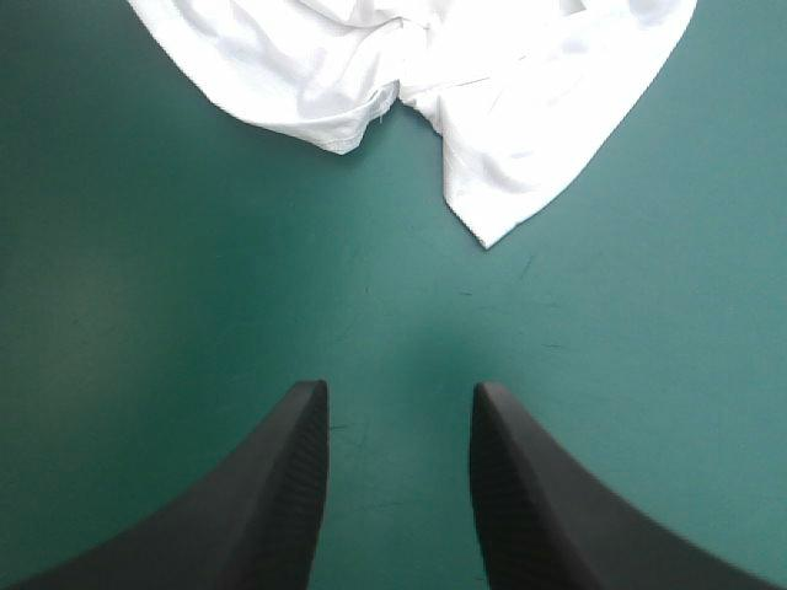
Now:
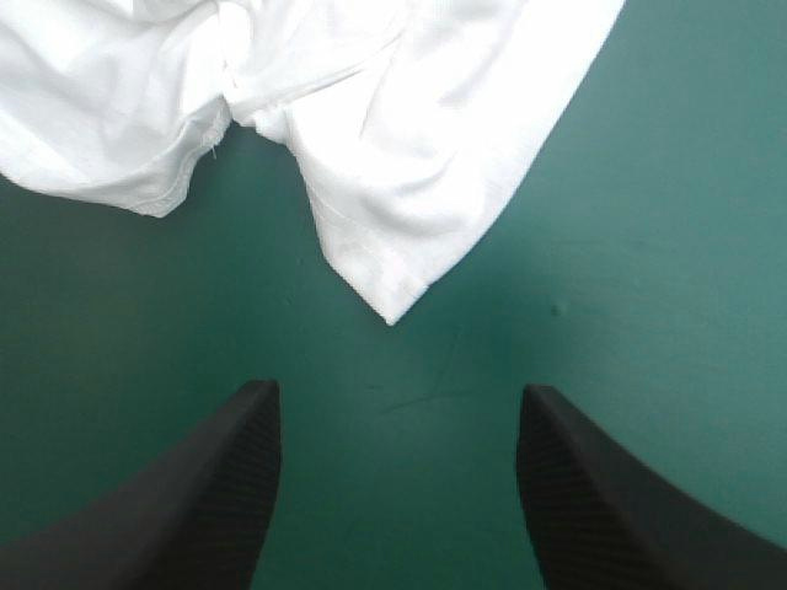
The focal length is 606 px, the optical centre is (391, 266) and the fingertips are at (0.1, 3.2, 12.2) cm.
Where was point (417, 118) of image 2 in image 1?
[526, 111]
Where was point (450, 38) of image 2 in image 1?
[556, 63]
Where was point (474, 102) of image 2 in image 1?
[566, 104]
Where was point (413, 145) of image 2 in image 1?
[520, 128]
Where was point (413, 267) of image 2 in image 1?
[506, 212]
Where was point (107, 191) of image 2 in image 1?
[315, 127]
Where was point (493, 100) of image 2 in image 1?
[579, 103]
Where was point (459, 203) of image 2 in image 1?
[544, 172]
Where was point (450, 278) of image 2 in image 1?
[530, 222]
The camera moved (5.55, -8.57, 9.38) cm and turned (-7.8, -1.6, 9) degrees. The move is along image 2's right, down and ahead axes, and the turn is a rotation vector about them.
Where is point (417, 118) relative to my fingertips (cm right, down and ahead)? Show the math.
In image 1: (526, 111)
Lens distortion: small
With the camera's turn undone = (526, 111) rotated by (7.8, 1.6, -9) degrees = (517, -4)
Parallax in y = -4 - 118 = -122 px
Pixels from centre = -4 - 266 = -270 px
Depth = (focal length * move down - pixels from centre * move ahead) / parallax = (606 * (-8.57) - (-270) * 9.38) / (-122) = (-5193.42 - (-2532.6)) / (-122) = -2660.82 / (-122) = 21.8 cm
Right of the camera = (x - centre x) * depth / focal length = (417 - 391) * 21.8 / 606 = 0.9 cm
Down from the camera = (y - centre y) * depth / focal length = (118 - 266) * 21.8 / 606 = -5.3 cm
Offset = (right, down, depth) - fingertips = (0.9, -5.3, 21.8) - (0.1, 3.2, 12.2) = (0.8, -8.5, 9.6) cm
Is that point where the fingertips would close? no
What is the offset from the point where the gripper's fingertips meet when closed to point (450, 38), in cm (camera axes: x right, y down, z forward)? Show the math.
In image 1: (556, 63)
Lens distortion: small
With the camera's turn undone = (556, 63) rotated by (7.8, 1.6, -9) degrees = (542, -62)
Parallax in y = -62 - 38 = -100 px
Pixels from centre = -62 - 266 = -328 px
Depth = (focal length * move down - pixels from centre * move ahead) / parallax = (606 * (-8.57) - (-328) * 9.38) / (-100) = (-5193.42 - (-3076.64)) / (-100) = -2116.78 / (-100) = 21.2 cm
Right of the camera = (x - centre x) * depth / focal length = (450 - 391) * 21.2 / 606 = 2.1 cm
Down from the camera = (y - centre y) * depth / focal length = (38 - 266) * 21.2 / 606 = -8.0 cm
Offset = (right, down, depth) - fingertips = (2.1, -8.0, 21.2) - (0.1, 3.2, 12.2) = (2.0, -11.2, 9.0) cm
Is that point where the fingertips would close? no
